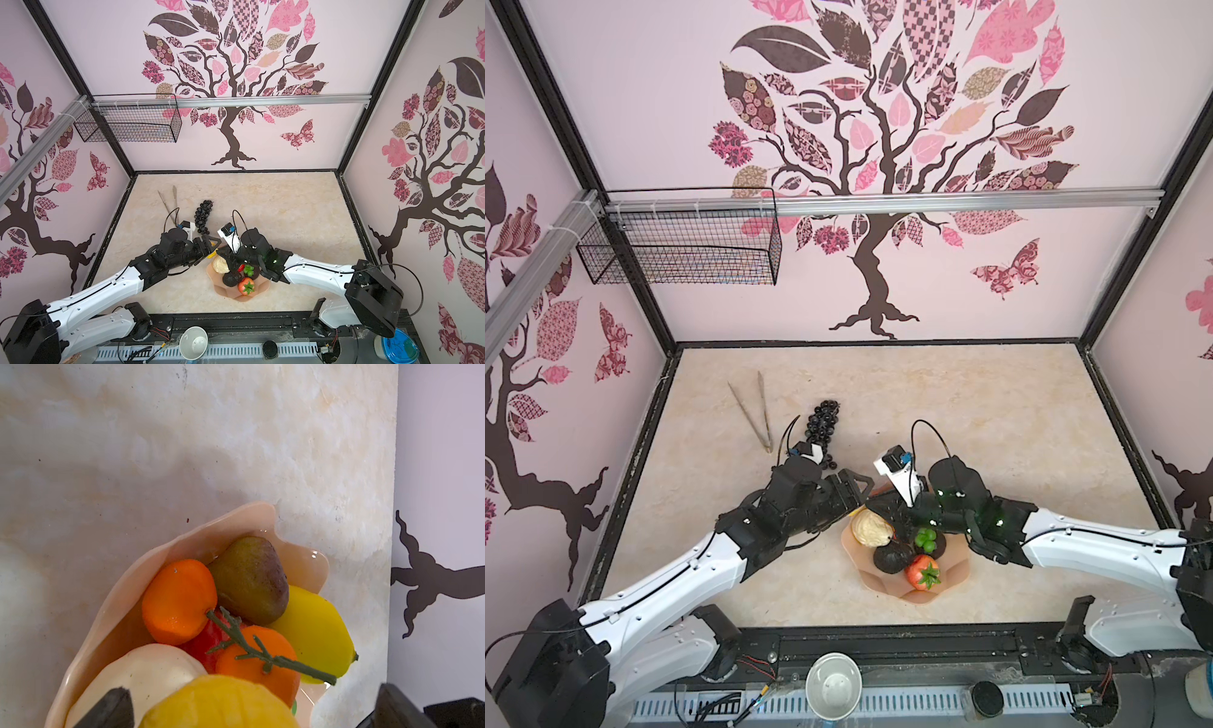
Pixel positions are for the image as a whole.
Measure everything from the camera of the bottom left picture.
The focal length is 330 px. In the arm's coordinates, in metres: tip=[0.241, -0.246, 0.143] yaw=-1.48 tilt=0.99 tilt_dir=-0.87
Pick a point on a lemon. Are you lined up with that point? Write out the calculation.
Lemon: at (319, 632)
Spot straight below the gripper: (102, 648)
Error right in the image ~ 0.128 m
Error up in the image ~ -0.015 m (as if seen from straight overhead; perspective puts the point's pixel above the landing spot)
Image right, in the arm's axes = (cos(yaw), sin(yaw)) = (cos(-1.48), sin(-1.48)) = (0.091, -0.996)
Image up, in the arm's axes = (-sin(yaw), cos(yaw)) = (0.996, 0.091)
Move = error right * image right + error up * image up = 0.128 * (0.091, -0.996) + (-0.015) * (0.996, 0.091) = (-0.003, -0.129) m
Target = tip + move = (0.241, -0.246) + (-0.003, -0.129) = (0.238, -0.375) m
Length of the move = sqrt((-0.003)**2 + (-0.129)**2) = 0.129 m
Lined up (within 0.02 m)? 0.129 >= 0.02, so no
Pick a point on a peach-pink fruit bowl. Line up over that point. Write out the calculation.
Peach-pink fruit bowl: at (102, 627)
Spot straight below the gripper: (102, 648)
Error right in the image ~ -0.002 m
Error up in the image ~ 0.010 m
Image right, in the arm's axes = (cos(yaw), sin(yaw)) = (cos(-1.48), sin(-1.48)) = (0.091, -0.996)
Image up, in the arm's axes = (-sin(yaw), cos(yaw)) = (0.996, 0.091)
Move = error right * image right + error up * image up = -0.002 * (0.091, -0.996) + 0.010 * (0.996, 0.091) = (0.010, 0.003) m
Target = tip + move = (0.241, -0.246) + (0.010, 0.003) = (0.251, -0.243) m
Length of the move = sqrt(0.010**2 + 0.003**2) = 0.010 m
Lined up before the move (within 0.02 m)? 0.010 < 0.02, so yes
